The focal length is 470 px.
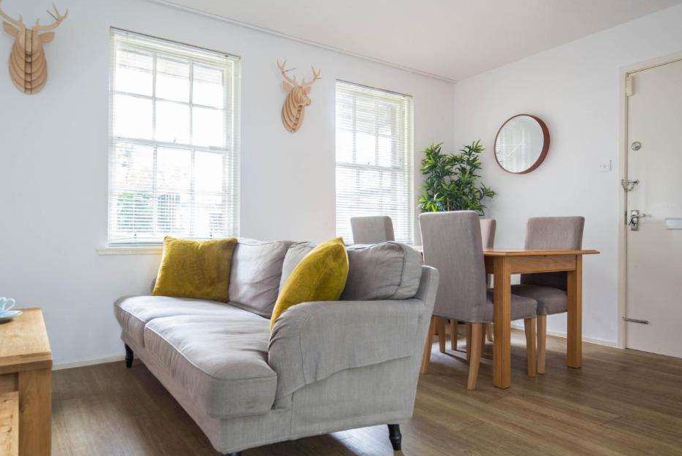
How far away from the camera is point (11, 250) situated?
2880 millimetres

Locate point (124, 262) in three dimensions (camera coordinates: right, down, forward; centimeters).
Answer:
(-150, 24, 324)

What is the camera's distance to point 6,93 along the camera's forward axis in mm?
2880

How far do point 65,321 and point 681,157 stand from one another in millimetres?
4423

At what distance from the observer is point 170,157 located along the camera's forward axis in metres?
3.50

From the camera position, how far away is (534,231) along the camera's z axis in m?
3.56

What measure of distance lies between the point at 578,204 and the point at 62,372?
4.12 meters

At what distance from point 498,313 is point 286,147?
7.32 ft

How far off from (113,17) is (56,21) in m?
0.38

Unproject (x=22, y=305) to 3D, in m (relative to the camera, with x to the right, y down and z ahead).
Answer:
(-1.99, 0.48, 2.91)

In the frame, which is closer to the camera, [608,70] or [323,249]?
[323,249]

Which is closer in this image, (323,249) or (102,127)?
(323,249)

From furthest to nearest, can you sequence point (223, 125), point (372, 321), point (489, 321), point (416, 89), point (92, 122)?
point (416, 89) → point (223, 125) → point (92, 122) → point (489, 321) → point (372, 321)

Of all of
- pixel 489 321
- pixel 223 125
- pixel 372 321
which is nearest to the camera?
pixel 372 321

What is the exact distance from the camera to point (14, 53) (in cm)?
286

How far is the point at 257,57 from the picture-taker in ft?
12.6

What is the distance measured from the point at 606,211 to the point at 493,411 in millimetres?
2337

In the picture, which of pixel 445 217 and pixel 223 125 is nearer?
pixel 445 217

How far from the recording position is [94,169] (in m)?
3.16

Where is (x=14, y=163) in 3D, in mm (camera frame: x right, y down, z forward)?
(-2026, -400, 2899)

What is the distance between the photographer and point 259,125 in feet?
12.6

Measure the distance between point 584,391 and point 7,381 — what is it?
8.78 ft

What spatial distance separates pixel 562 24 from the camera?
379 cm
